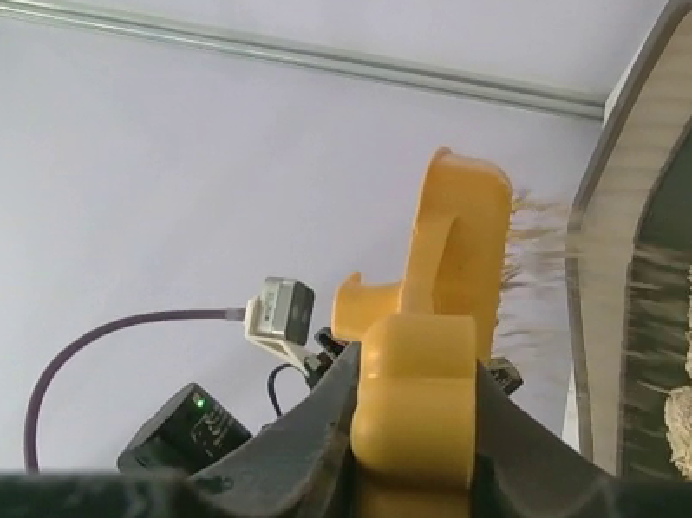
Q: Estimate the distance between the camera and pixel column 155, row 376.
A: 92.3 centimeters
Q: Estimate the distance between the camera and pixel column 150, row 191.
A: 98.8 centimeters
Q: Estimate the distance between the camera and pixel column 113, row 40.
A: 104.8 centimeters
